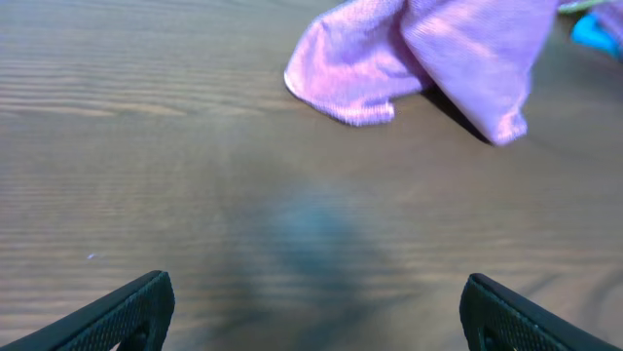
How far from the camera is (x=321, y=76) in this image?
308mm

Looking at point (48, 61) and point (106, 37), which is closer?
point (48, 61)

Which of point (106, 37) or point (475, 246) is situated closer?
point (475, 246)

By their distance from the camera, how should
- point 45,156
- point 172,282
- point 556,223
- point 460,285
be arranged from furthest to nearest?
point 556,223 > point 45,156 > point 460,285 > point 172,282

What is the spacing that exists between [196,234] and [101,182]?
0.284 feet

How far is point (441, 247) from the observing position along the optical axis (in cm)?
24.0

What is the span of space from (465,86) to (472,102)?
1.8 centimetres

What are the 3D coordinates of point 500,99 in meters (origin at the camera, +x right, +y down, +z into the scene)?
(0.175, -0.072, 0.294)

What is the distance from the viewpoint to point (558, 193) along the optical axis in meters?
0.288

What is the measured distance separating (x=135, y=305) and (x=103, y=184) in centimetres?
19.7

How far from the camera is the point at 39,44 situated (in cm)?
32.3

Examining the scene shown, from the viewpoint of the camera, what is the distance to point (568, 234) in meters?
0.262

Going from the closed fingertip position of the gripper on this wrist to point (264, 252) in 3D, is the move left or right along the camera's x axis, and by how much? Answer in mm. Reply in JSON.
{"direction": "left", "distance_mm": 34}

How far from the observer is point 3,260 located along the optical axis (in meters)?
0.195

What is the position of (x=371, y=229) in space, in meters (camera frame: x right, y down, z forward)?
(0.043, 0.040, 0.241)

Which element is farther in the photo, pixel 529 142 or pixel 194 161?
pixel 529 142

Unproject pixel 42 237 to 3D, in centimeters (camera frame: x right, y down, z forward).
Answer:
(-18.0, 4.0, 20.7)

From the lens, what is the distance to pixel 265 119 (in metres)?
0.298

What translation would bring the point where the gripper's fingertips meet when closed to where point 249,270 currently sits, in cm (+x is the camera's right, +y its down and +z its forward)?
(-4.2, 2.9, 11.6)

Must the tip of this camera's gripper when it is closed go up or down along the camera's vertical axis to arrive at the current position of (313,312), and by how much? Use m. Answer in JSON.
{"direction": "down", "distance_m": 0.052}

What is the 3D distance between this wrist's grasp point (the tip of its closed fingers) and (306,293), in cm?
11.9

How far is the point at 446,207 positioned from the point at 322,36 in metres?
0.188

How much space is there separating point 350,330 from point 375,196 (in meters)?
0.105

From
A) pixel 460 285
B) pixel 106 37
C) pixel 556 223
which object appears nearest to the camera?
pixel 460 285

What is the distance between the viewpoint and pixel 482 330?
84 mm

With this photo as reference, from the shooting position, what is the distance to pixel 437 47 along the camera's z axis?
274mm

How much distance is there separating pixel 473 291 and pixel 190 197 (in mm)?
205
